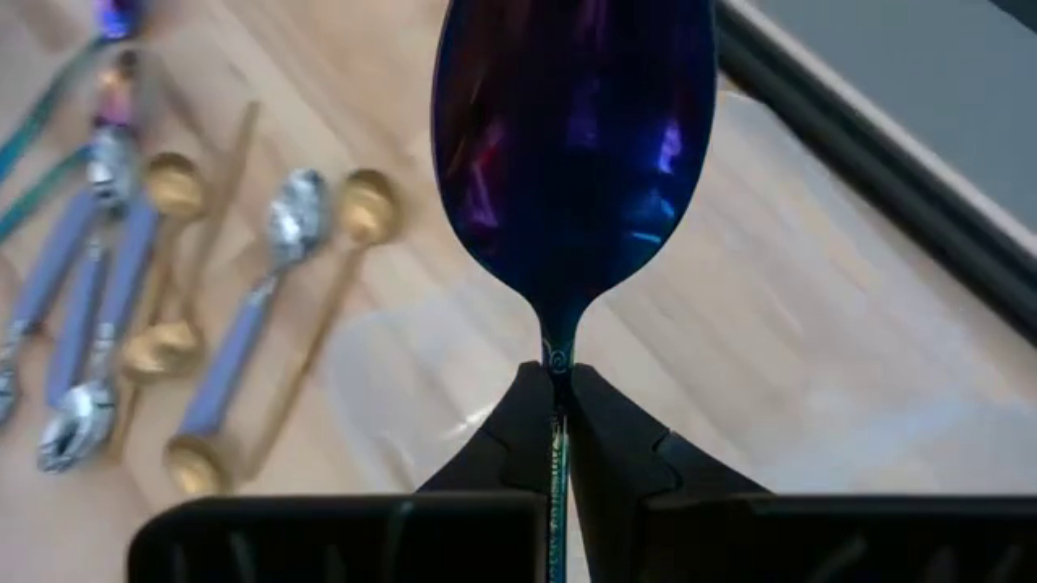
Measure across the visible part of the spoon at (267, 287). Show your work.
Actual size ≈ 17.8 cm
Opposite edges: (186, 489), (314, 172)
Size in the image = √((314 − 186)² + (489 − 172)²) = 342 px
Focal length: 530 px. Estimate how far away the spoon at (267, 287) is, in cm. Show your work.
Depth = focal length × actual size ÷ size in the image = 530 × 17.8 ÷ 342 = 27.6 cm
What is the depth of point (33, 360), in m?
0.310
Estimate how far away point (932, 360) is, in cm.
23.7
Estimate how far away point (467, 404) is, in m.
0.266
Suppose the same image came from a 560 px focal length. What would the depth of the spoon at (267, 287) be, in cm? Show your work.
Depth = focal length × actual size ÷ size in the image = 560 × 17.8 ÷ 342 = 29.1 cm
